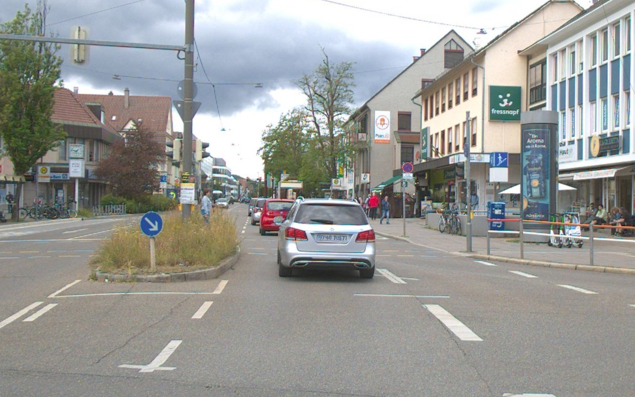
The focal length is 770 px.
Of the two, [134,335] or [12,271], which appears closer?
[134,335]

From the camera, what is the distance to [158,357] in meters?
7.14

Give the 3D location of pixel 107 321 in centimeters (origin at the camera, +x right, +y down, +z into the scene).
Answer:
(-240, 135, 911)

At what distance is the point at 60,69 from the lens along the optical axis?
163ft

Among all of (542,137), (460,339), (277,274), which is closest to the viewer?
(460,339)

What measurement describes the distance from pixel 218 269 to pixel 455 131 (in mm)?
40518

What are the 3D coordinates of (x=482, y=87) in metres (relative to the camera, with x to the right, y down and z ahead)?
(9.99, -6.44, 46.46)

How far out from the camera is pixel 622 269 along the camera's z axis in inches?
690

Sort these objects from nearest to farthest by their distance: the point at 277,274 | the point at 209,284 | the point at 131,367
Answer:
the point at 131,367 < the point at 209,284 < the point at 277,274

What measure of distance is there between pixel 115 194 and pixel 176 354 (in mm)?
69381

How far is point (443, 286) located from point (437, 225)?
2515 centimetres

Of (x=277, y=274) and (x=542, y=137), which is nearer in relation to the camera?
(x=277, y=274)

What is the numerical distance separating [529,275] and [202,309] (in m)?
7.89

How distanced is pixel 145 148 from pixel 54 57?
28.9 meters

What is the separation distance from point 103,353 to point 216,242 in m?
8.98

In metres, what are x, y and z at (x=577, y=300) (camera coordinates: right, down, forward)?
(3.83, 1.44, 11.21)

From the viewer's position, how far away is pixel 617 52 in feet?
115

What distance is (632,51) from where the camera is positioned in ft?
107

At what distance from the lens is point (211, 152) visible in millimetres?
22575

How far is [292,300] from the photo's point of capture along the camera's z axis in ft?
36.8

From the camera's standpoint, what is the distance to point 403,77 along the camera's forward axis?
247 ft

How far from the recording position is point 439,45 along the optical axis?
248 feet

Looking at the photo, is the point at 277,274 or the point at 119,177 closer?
the point at 277,274
